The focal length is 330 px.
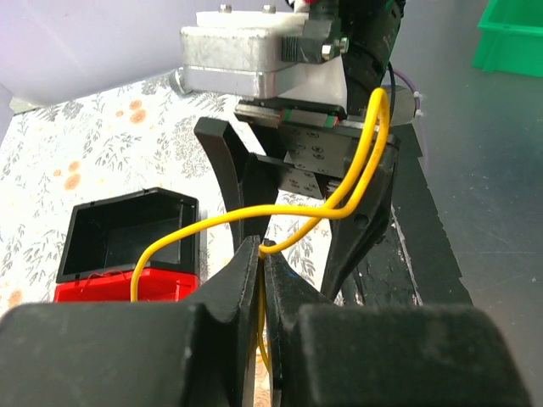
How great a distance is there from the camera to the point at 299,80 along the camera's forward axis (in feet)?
0.465

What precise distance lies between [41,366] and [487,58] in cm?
64.1

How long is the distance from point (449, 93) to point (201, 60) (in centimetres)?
51.6

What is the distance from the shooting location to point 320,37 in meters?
0.120

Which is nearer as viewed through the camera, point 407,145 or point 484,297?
point 484,297

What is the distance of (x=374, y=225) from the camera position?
208 mm

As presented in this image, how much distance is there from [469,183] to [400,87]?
198 mm

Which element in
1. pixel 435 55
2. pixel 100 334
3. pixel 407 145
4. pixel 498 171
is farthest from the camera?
pixel 435 55

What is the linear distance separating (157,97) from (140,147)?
12.8 cm

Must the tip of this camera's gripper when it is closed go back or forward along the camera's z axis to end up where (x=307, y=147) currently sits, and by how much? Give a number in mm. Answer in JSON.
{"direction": "forward", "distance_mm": 32}

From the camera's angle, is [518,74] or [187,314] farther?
[518,74]

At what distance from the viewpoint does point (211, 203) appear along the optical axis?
1.744 feet

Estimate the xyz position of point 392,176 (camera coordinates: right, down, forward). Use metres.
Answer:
(0.063, -0.015, 0.164)

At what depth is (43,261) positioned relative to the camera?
563 millimetres

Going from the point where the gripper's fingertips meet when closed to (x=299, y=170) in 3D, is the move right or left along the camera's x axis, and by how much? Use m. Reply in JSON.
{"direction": "right", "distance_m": 0.023}

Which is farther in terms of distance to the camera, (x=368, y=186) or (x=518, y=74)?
(x=518, y=74)

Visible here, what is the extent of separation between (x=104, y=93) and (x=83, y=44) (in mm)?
104

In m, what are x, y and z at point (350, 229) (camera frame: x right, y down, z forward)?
(0.047, 0.012, 0.182)

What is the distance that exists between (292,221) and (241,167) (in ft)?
0.947

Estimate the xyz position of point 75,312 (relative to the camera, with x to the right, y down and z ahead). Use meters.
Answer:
(-0.019, 0.011, 0.033)

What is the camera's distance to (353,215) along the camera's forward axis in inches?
6.98

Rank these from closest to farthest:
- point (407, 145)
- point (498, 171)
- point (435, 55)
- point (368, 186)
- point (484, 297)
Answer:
point (368, 186)
point (484, 297)
point (498, 171)
point (407, 145)
point (435, 55)

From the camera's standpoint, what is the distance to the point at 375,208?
0.550 feet

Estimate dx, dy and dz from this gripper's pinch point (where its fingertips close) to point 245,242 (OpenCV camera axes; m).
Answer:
(-0.006, -0.003, -0.016)

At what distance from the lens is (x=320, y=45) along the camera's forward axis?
0.121m

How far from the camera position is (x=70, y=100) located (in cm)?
77.2

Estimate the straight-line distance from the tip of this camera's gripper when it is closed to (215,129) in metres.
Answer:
0.071
